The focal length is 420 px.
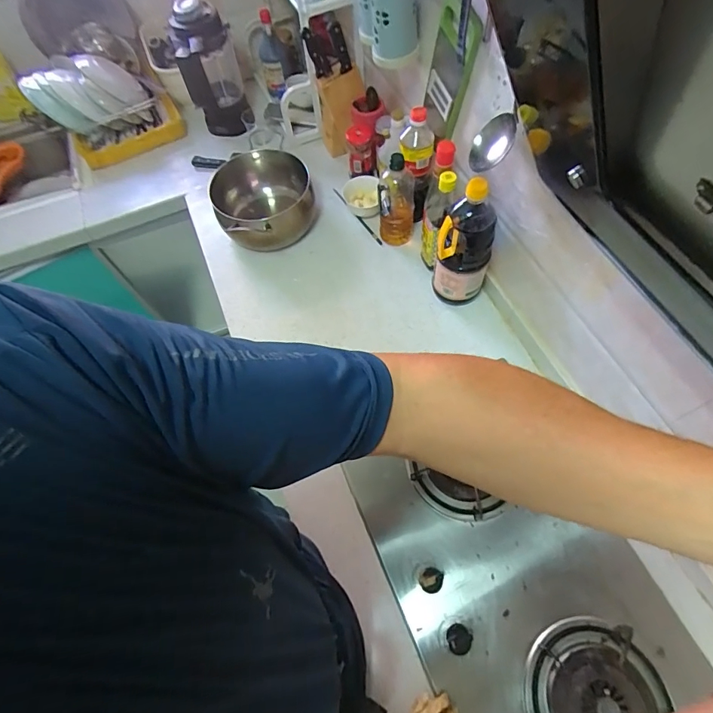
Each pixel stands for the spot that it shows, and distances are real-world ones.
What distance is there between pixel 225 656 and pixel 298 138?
1.319 m

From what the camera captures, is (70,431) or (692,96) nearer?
(70,431)

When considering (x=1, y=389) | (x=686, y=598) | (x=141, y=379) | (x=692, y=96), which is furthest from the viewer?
(x=686, y=598)

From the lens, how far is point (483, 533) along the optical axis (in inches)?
28.53

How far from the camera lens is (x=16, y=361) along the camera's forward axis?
0.581 feet

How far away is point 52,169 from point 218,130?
611 millimetres

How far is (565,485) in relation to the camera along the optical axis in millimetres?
261

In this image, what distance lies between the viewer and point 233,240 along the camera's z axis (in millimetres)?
1082

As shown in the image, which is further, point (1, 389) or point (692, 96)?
point (692, 96)

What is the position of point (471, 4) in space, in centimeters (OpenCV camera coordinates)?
(16.5, -50.5, 60.5)

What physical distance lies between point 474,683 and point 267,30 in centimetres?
161.4

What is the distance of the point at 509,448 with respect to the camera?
27.0 centimetres

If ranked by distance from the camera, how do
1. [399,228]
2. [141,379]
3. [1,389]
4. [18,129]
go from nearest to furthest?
[1,389] < [141,379] < [399,228] < [18,129]

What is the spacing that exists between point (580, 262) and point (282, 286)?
652 mm

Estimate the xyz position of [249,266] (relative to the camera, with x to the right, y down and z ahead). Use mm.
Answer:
(-268, -227, 1066)

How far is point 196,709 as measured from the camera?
7.56 inches

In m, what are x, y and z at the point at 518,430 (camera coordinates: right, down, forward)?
(0.104, 0.048, 0.269)

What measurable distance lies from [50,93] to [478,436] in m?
1.478

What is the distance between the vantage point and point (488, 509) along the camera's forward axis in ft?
2.429

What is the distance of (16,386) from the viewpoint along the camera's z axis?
17.2 centimetres

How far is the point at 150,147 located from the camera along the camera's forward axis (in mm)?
1288

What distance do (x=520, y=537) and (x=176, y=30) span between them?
141.2 cm

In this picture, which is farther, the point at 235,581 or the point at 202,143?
the point at 202,143
